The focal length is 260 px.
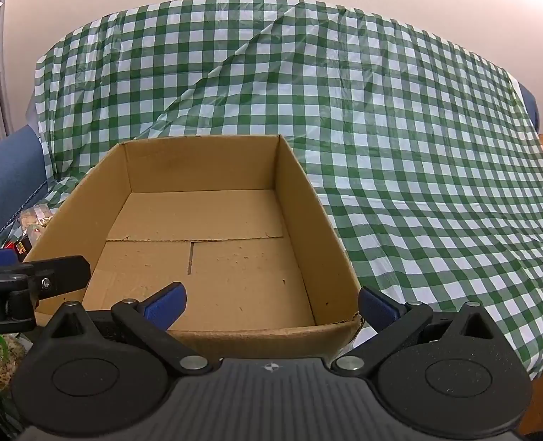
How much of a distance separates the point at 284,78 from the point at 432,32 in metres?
0.677

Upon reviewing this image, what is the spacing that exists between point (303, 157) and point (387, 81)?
1.093ft

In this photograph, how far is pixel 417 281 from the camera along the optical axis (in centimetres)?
34.5

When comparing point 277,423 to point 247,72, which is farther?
point 247,72

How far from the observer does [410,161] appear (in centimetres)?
57.5

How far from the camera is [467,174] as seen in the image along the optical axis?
57.3 centimetres

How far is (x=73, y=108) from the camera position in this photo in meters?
0.479

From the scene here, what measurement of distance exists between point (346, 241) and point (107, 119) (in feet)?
2.039

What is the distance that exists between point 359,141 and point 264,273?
0.421 m

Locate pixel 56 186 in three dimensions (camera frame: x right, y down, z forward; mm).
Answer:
(-496, -81, 458)

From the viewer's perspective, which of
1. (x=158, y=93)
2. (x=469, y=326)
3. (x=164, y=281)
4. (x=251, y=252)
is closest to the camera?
(x=469, y=326)

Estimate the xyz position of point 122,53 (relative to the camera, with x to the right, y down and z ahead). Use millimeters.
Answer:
(-376, -421, 488)

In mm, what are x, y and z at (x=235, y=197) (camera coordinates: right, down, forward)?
(-60, -38, 441)

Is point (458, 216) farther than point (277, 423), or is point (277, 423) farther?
point (458, 216)

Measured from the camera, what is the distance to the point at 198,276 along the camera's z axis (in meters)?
0.306

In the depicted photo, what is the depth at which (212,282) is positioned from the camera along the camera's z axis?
30.0 cm

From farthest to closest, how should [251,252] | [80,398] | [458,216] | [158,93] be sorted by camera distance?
1. [158,93]
2. [458,216]
3. [251,252]
4. [80,398]

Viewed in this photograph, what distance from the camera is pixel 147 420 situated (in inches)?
1.34

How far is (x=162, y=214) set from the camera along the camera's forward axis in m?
0.395

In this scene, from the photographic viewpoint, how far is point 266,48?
0.547 metres

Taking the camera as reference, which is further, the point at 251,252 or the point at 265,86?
the point at 265,86

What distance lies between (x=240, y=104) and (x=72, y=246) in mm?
470

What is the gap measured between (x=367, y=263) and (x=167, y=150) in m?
0.361
